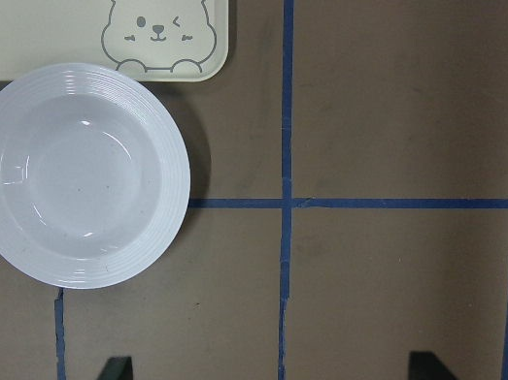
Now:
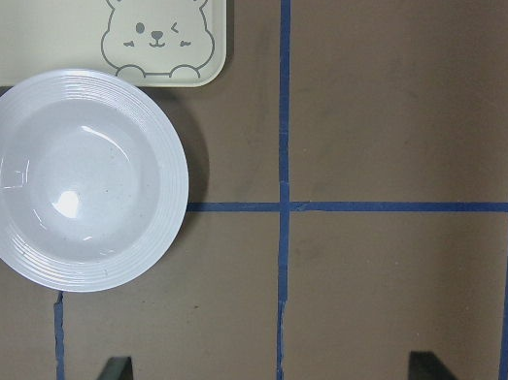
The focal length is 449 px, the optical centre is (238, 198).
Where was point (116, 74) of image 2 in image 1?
[116, 68]
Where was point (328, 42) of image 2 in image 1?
[332, 36]
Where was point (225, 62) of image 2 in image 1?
[228, 57]
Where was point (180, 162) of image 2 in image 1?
[181, 157]
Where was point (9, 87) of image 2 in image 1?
[9, 82]
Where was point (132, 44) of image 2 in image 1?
[133, 38]
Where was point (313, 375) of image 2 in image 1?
[315, 372]
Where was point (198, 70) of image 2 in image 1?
[200, 64]
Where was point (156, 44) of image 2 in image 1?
[158, 38]
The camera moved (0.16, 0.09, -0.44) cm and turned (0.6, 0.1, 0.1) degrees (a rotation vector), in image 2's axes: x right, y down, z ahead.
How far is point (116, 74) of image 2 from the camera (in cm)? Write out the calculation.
Match in image 1: (116, 68)
Lens distortion: small
Corrected for the turn = (116, 68) rotated by (-0.6, -0.1, -0.1) degrees = (115, 73)
Parallax in x = 115 - 116 = -1 px, too small to triangulate
Depth ≈ 46.4 cm
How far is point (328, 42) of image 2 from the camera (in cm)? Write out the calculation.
Match in image 1: (332, 36)
Lens distortion: small
Corrected for the turn = (332, 36) rotated by (-0.6, -0.1, -0.1) degrees = (331, 41)
Parallax in x = 331 - 328 = 3 px, too small to triangulate
Depth ≈ 45.4 cm
